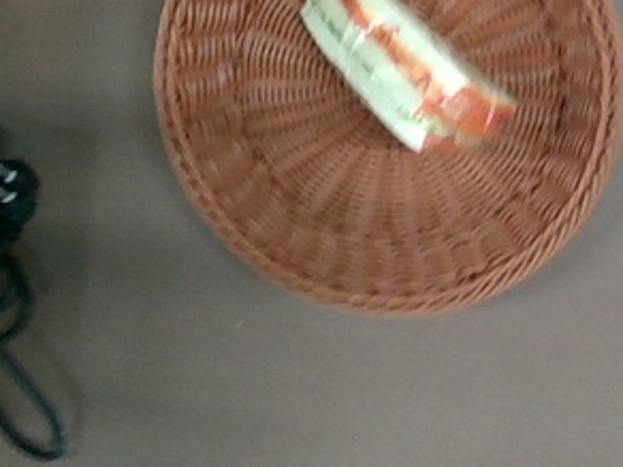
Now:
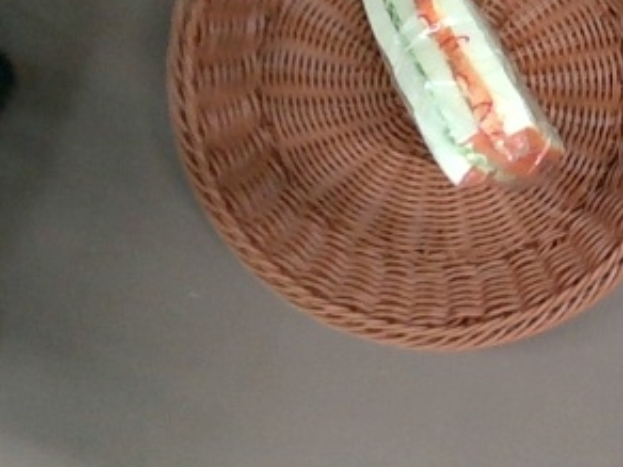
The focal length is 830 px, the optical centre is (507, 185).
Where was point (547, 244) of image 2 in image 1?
[526, 192]
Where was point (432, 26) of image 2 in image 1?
[366, 28]
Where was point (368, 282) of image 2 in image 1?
[381, 269]
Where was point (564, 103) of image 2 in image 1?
[505, 66]
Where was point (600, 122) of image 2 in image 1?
[541, 74]
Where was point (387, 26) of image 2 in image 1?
[330, 40]
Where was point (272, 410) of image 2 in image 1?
[334, 408]
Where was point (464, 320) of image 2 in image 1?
[471, 277]
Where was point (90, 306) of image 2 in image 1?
[154, 359]
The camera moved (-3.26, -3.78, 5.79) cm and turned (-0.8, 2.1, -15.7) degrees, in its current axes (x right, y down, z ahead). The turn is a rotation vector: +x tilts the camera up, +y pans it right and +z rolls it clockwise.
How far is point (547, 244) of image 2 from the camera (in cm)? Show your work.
Same point in image 1: (526, 192)
Lens distortion: small
Corrected for the turn = (526, 192) rotated by (0.8, -2.1, 15.7) degrees = (495, 181)
Parallax in y = 181 − 244 = -63 px
Pixels from centre = 181 − 185 = -4 px
Depth = (focal length × move down − pixels from centre × move ahead) ÷ parallax = (830 × (-3.78) − (-4) × 5.79) ÷ (-63) = (-3137.4 − (-23.16)) ÷ (-63) = -3114.24 ÷ (-63) = 49.4 cm
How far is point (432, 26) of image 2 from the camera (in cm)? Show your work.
Same point in image 1: (366, 28)
Lens distortion: small
Corrected for the turn = (366, 28) rotated by (0.8, -2.1, 15.7) degrees = (384, -22)
Parallax in x = 384 − 432 = -48 px
Pixels from centre = 384 − 507 = -123 px
Depth = (focal length × move right − pixels from centre × move ahead) ÷ parallax = (830 × (-3.26) − (-123) × 5.79) ÷ (-48) = (-2705.8 − (-712.17)) ÷ (-48) = -1993.63 ÷ (-48) = 41.5 cm
